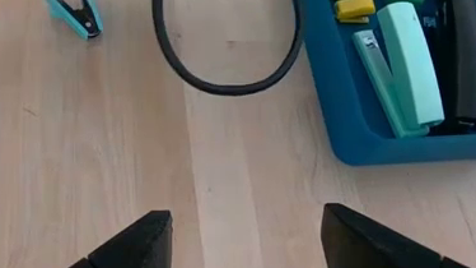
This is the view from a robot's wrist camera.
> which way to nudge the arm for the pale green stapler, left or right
Right
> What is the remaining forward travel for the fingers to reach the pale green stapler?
Around 268 millimeters
